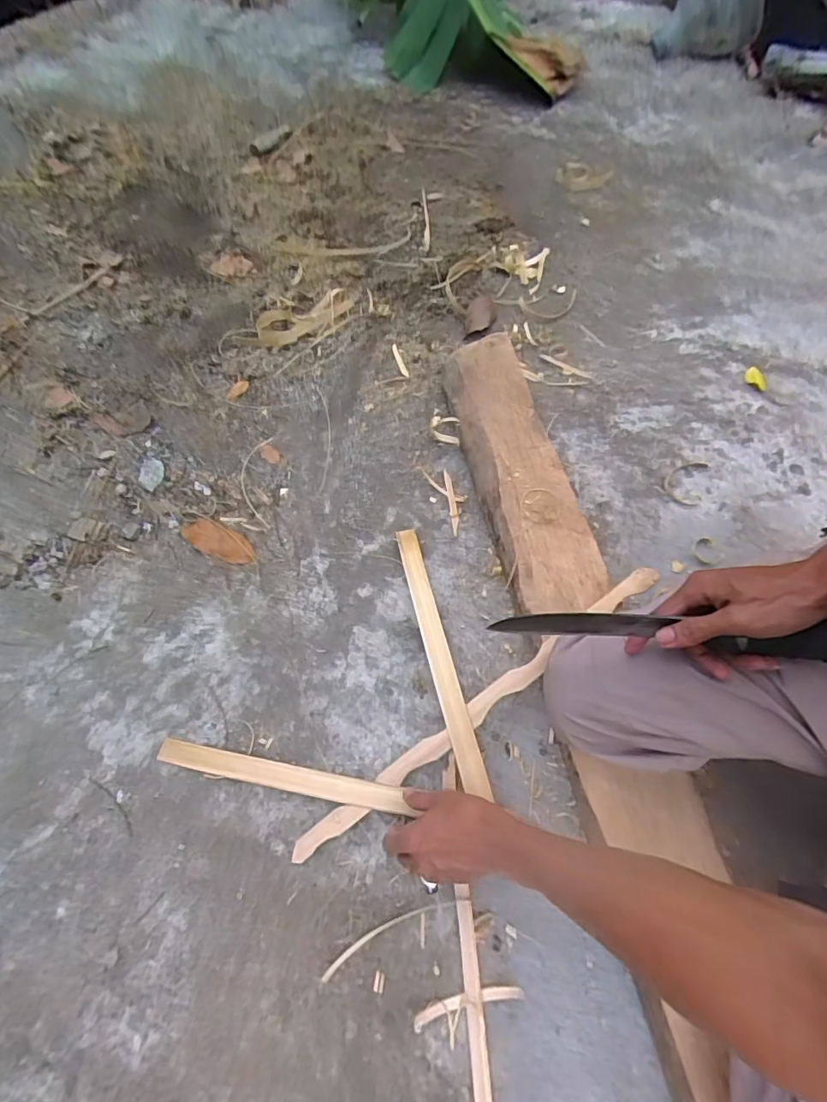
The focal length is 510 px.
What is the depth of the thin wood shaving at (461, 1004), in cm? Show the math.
Edge pixels: (413, 1024), (520, 988)
True size ≈ 11.3 cm
Size in the image = sqrt((520 - 413)^2 + (1024 - 988)^2) = 113 px
Distance from the camera = focal length * true size / size in the image = 510 * 11.3 / 113 = 51.0 cm
